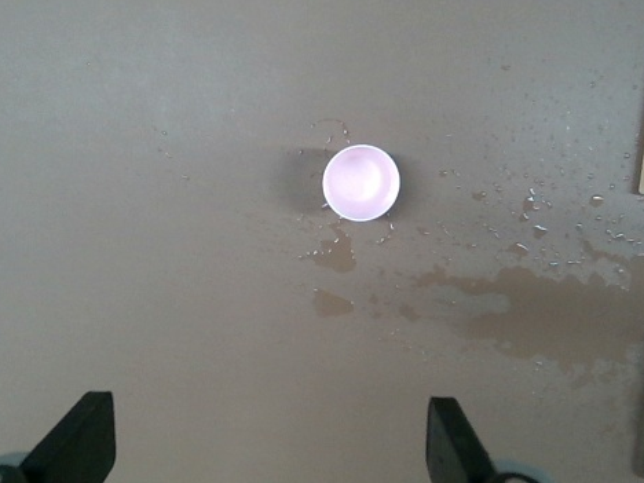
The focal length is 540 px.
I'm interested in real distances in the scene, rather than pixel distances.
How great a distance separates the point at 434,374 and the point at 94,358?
41.7cm

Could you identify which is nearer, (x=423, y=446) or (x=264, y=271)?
(x=264, y=271)

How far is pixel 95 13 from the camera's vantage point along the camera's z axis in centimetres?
57.8

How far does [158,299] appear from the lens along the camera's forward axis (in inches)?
25.12

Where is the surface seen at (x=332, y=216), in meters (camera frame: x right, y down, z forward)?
(0.012, -0.029, 0.622)

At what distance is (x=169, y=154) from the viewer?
1.991 feet

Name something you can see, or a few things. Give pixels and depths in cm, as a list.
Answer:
- pink cup (361, 182): 56.2 cm

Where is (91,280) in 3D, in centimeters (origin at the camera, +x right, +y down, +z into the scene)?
(-27.7, 4.6, 63.3)

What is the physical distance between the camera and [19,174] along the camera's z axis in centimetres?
60.9

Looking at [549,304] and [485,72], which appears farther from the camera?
[549,304]

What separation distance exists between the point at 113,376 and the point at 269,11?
472 mm

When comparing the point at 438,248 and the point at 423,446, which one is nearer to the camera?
the point at 438,248

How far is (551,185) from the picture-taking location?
615mm

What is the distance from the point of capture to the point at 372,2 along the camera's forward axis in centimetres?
57.9

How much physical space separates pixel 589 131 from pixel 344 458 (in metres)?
0.487

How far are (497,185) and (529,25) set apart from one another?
17.8cm

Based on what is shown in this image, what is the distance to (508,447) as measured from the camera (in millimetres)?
675

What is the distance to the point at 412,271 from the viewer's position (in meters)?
0.633
